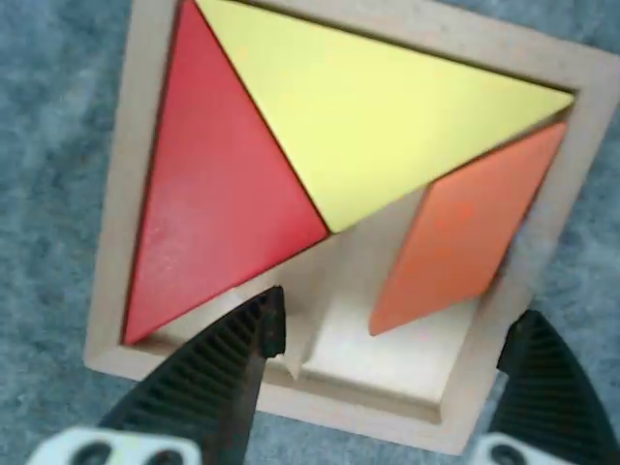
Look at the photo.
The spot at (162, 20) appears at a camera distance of 0.110 metres.
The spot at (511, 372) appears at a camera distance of 0.096 metres.
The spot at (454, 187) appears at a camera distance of 0.117 metres.
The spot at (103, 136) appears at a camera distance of 0.125 metres.
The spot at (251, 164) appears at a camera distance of 0.116 metres.
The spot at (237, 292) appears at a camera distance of 0.133 metres.
